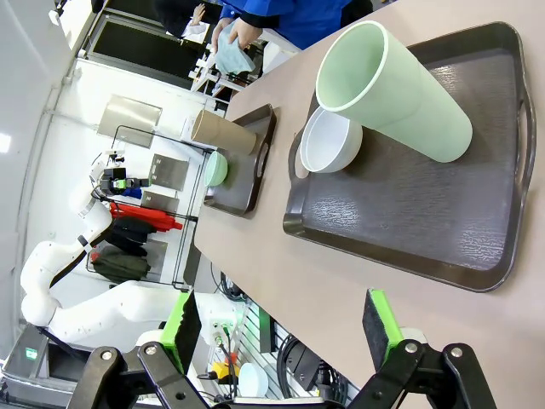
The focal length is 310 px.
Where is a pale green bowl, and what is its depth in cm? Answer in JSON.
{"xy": [216, 166], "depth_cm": 89.5}
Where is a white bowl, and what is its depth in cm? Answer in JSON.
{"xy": [332, 138], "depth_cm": 47.7}
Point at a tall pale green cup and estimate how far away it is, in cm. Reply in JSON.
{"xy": [368, 60], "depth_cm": 26.1}
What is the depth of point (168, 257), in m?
4.38
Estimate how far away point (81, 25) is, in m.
3.01
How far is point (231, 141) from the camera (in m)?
0.77
